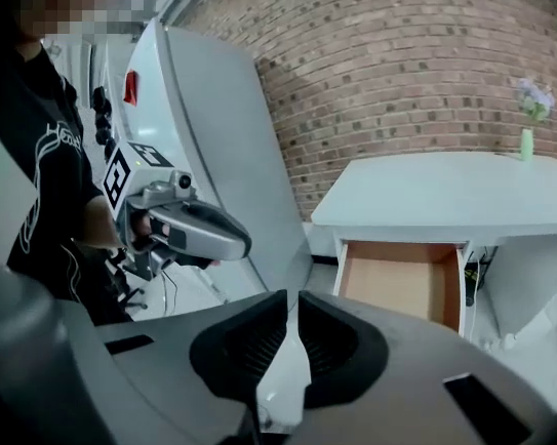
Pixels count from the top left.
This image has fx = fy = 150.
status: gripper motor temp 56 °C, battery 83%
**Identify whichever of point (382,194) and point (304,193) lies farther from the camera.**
Point (304,193).

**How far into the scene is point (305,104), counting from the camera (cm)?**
About 71 cm.

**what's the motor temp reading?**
56 °C

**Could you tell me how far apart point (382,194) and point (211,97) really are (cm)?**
About 69 cm.

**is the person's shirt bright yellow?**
No, it's dark.

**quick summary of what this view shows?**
A gripper's wide-angle view of a white desk with an open, empty-looking drawer against a brick wall, with a person on the left holding another handheld device with a marker on it.

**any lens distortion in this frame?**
Yes, strong wide-angle distortion.

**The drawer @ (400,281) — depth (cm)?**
About 37 cm.

